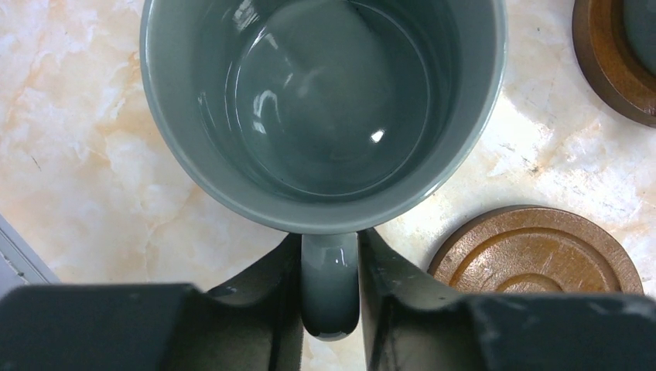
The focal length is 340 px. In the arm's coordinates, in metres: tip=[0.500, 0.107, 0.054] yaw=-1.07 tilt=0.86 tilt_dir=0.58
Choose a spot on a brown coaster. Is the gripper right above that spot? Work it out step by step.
Brown coaster: pixel (529, 249)
Where the gripper would land: (333, 228)
Offset right in the image ≈ 0.097 m
Offset up in the image ≈ -0.013 m
Image right, in the arm's axes = (cos(yaw), sin(yaw)) = (cos(-1.07), sin(-1.07)) = (0.480, -0.877)
Image up, in the arm's axes = (-sin(yaw), cos(yaw)) = (0.877, 0.480)
Move = offset right × image right + offset up × image up = 0.097 × (0.480, -0.877) + (-0.013) × (0.877, 0.480) = (0.035, -0.091) m
Target = tip + move = (0.500, 0.107) + (0.035, -0.091) = (0.535, 0.016) m
Length of the move = √(0.035² + (-0.091)²) = 0.097 m
Lined up (within 0.02 m)? 0.097 ≥ 0.02, so no
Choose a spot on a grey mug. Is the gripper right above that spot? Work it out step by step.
Grey mug: pixel (322, 98)
Where the gripper would land: (333, 228)
Offset right in the image ≈ -0.005 m
Offset up in the image ≈ 0.059 m
Image right, in the arm's axes = (cos(yaw), sin(yaw)) = (cos(-1.07), sin(-1.07)) = (0.480, -0.877)
Image up, in the arm's axes = (-sin(yaw), cos(yaw)) = (0.877, 0.480)
Move = offset right × image right + offset up × image up = -0.005 × (0.480, -0.877) + 0.059 × (0.877, 0.480) = (0.049, 0.033) m
Target = tip + move = (0.500, 0.107) + (0.049, 0.033) = (0.549, 0.140) m
Length of the move = √(0.049² + 0.033²) = 0.059 m
Lined up (within 0.02 m)? 0.059 ≥ 0.02, so no
